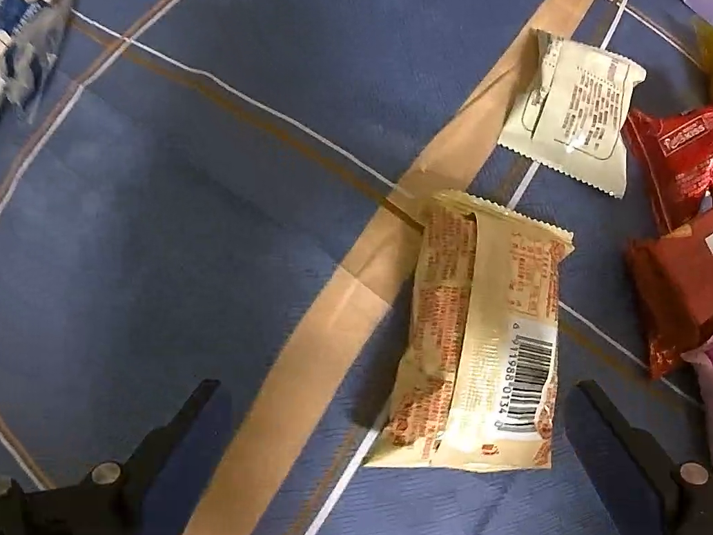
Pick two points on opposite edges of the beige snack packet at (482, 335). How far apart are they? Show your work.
Actual size ~ 5.1 cm
Edges: (411, 328), (557, 343)
Size in pixels = sqrt((557 - 411)**2 + (343 - 328)**2) = 147 px
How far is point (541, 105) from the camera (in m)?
0.183
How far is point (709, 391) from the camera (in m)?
0.148
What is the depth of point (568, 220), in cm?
18.2
